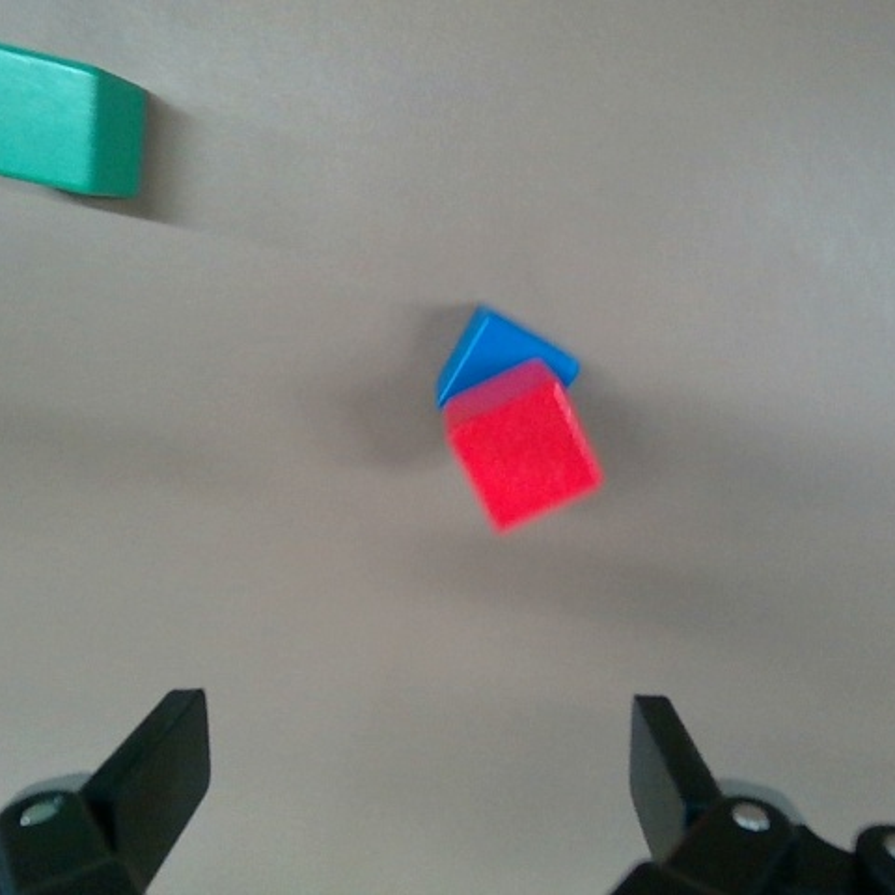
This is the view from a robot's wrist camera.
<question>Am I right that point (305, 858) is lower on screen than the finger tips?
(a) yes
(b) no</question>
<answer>a</answer>
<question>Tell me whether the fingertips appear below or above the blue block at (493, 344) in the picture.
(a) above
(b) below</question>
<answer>b</answer>
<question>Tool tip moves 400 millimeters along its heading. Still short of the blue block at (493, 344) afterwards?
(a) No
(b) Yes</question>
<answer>a</answer>
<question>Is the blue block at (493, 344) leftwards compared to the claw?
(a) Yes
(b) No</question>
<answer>b</answer>
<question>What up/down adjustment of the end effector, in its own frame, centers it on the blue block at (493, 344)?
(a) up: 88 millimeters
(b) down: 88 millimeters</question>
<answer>a</answer>
